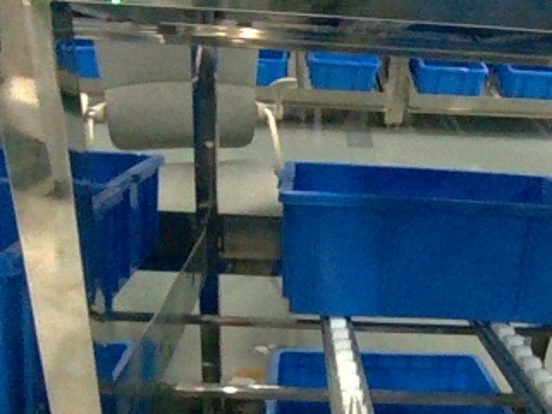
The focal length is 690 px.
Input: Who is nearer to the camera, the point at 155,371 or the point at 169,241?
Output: point at 155,371
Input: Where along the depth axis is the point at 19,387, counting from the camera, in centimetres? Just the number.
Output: 58.8
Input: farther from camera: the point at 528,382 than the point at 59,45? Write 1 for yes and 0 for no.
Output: 1
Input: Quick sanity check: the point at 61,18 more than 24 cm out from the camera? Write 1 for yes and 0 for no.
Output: 1
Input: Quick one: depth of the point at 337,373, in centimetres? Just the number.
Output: 74.7
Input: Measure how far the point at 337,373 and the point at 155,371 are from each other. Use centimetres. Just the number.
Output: 20.3
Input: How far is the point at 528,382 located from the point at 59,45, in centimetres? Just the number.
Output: 61.3
